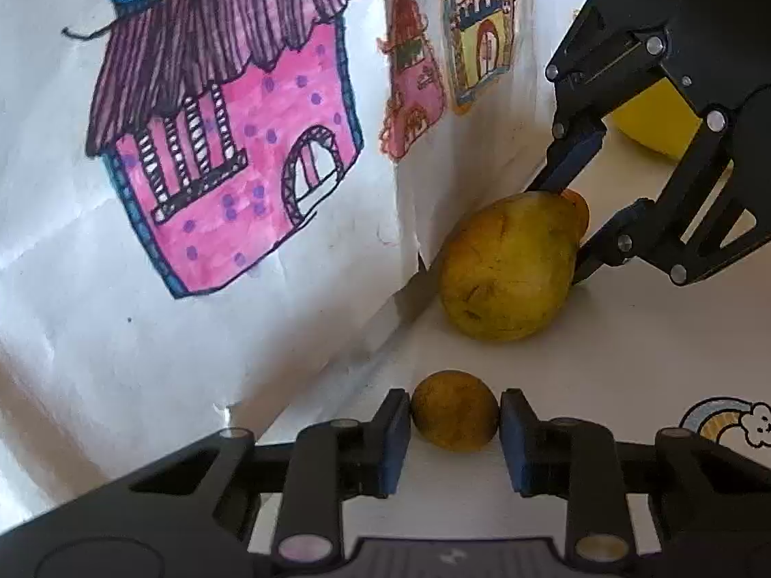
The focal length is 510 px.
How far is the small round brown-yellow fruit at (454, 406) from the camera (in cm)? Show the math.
Real span ≈ 2.6 cm
Opposite edges: (449, 452), (459, 371)
Span in the image = √((459 − 449)² + (452 − 371)²) = 82 px
Depth = focal length × real span ÷ span in the image = 510 × 2.6 ÷ 82 = 16.2 cm
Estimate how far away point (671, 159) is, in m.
0.354
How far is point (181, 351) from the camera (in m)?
0.099
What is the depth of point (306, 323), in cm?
13.6
